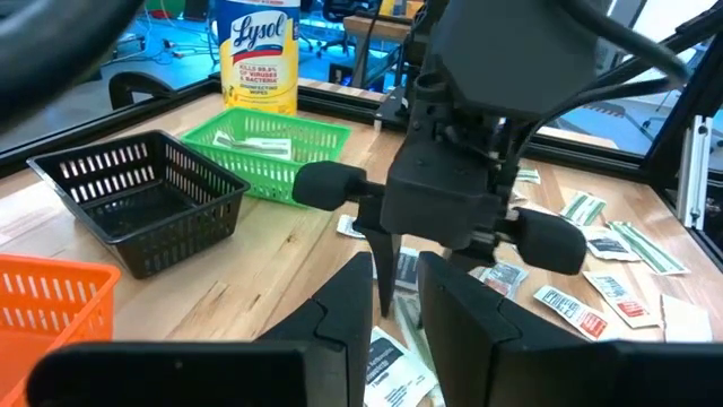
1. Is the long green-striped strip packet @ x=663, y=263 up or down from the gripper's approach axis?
Down.
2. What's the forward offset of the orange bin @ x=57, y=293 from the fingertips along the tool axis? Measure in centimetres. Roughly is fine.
Approx. 9 centimetres.
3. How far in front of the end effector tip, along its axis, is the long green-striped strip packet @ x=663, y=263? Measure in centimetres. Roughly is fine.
Approx. 24 centimetres.
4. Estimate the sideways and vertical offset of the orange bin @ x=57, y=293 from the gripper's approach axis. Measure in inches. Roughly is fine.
Left by 8 inches and down by 3 inches.
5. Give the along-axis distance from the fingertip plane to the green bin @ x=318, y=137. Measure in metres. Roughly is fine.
Approx. 0.36 metres.
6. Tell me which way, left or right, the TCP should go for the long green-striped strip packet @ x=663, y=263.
Right.
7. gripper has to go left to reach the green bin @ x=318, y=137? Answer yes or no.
Yes.
